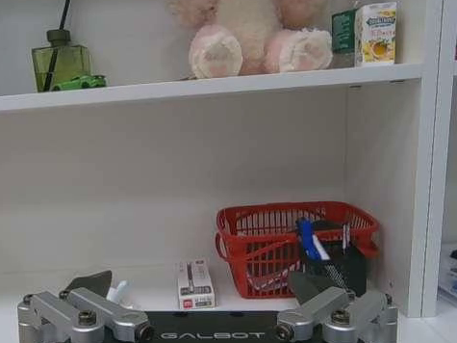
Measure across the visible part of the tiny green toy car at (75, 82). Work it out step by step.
Actual size ~ 7.5 cm
Edges: (55, 84), (105, 80)
Apparent size = sqrt((105 - 55)**2 + (84 - 80)**2) = 50 px
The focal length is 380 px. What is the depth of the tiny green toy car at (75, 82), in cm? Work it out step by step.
Depth = focal length * actual size / apparent size = 380 * 7.5 / 50 = 57.0 cm
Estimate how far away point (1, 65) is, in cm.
70.5
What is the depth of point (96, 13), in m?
0.680
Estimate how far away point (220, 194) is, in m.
0.743
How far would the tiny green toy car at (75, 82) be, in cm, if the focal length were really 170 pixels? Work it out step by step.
Depth = focal length * actual size / apparent size = 170 * 7.5 / 50 = 25.5 cm
